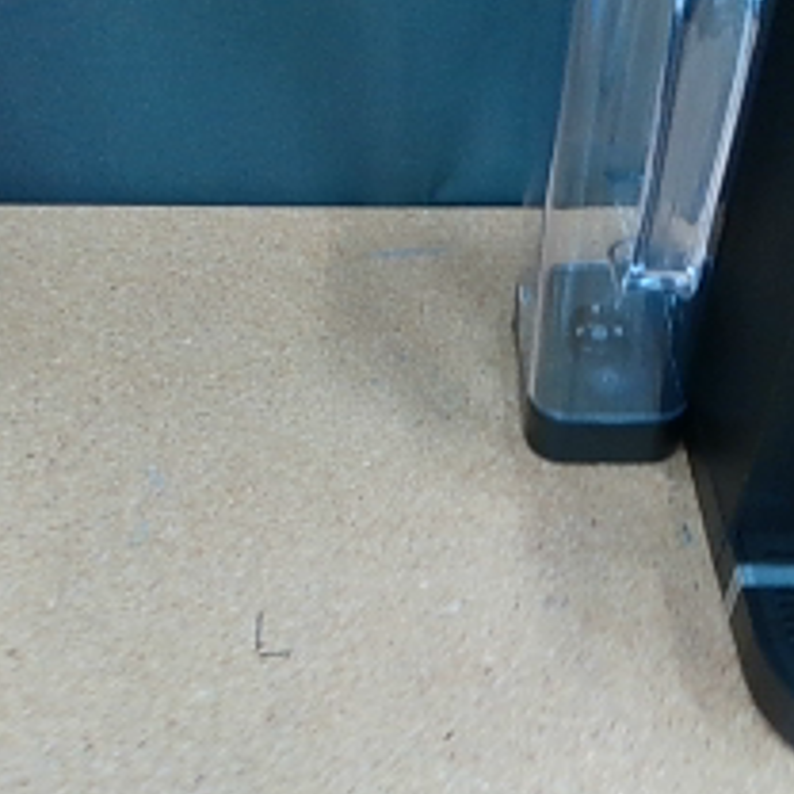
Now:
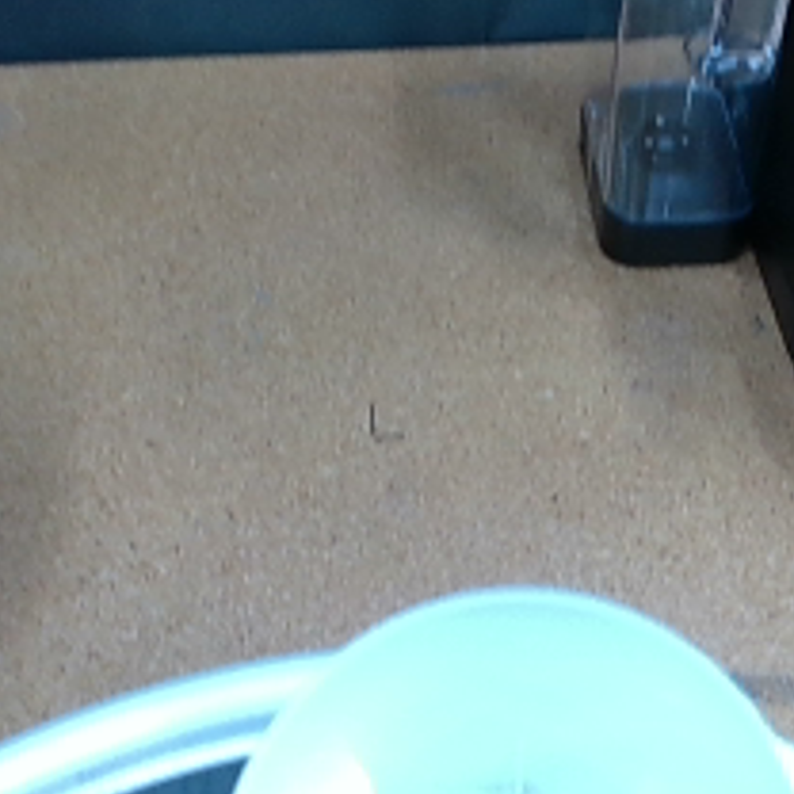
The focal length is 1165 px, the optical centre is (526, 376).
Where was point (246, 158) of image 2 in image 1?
[161, 320]
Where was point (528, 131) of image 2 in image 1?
[462, 303]
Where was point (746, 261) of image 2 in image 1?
[677, 461]
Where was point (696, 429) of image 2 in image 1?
[610, 656]
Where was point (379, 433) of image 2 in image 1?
[264, 649]
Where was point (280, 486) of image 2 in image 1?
[148, 710]
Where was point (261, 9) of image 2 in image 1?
[195, 160]
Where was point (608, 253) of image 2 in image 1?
[533, 446]
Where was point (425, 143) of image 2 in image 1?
[353, 311]
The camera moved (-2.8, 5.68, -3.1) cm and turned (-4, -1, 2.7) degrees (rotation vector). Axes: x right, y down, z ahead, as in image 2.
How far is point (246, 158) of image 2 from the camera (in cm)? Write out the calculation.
Match in image 1: (161, 320)
Lens distortion: small
Without the rotation = (161, 320) rotated by (4, 1, -2.7) degrees = (177, 255)
Disparity in y = 255 − 158 = 97 px
Pixels from centre = 255 − 376 = -121 px
Depth = (focal length × move down − pixels from centre × move ahead) / disparity = (1165 × 5.68 − (-121) × (-3.1)) / 97 = (6617.2 − 375.1) / 97 = 6242.1 / 97 = 64.4 cm
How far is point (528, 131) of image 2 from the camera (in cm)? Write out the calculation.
Match in image 1: (462, 303)
Lens distortion: small
Without the rotation = (462, 303) rotated by (4, 1, -2.7) degrees = (477, 224)
Disparity in y = 224 − 131 = 93 px
Pixels from centre = 224 − 376 = -152 px
Depth = (focal length × move down − pixels from centre × move ahead) / disparity = (1165 × 5.68 − (-152) × (-3.1)) / 93 = (6617.2 − 471.2) / 93 = 6146 / 93 = 66.1 cm
